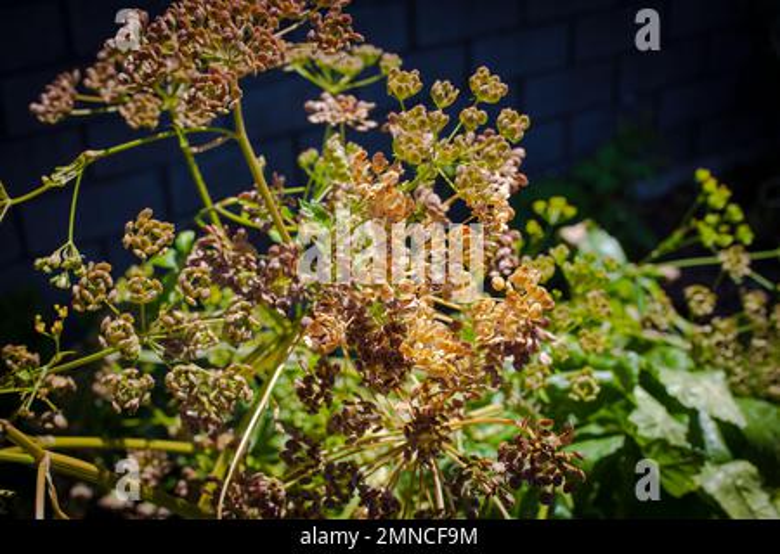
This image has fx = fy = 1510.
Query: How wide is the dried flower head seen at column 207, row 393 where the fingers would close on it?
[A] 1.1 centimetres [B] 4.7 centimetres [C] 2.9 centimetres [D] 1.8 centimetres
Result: B
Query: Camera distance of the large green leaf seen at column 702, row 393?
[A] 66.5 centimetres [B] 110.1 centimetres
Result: B
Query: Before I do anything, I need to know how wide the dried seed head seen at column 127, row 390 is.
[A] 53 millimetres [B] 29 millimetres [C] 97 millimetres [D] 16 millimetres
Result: B
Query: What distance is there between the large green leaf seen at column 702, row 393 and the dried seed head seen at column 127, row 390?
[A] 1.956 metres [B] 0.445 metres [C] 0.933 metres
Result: B
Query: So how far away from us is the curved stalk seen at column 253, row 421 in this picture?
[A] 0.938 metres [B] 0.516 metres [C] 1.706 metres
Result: A
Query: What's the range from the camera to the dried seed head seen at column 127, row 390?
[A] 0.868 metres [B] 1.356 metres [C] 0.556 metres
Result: A
